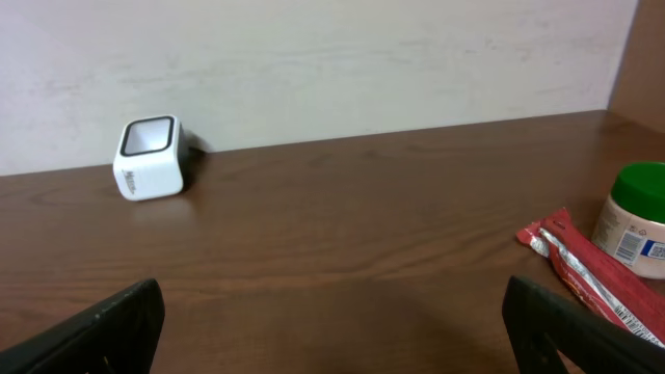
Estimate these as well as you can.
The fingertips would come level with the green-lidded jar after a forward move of 17 cm.
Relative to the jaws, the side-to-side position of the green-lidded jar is 25 cm to the right.
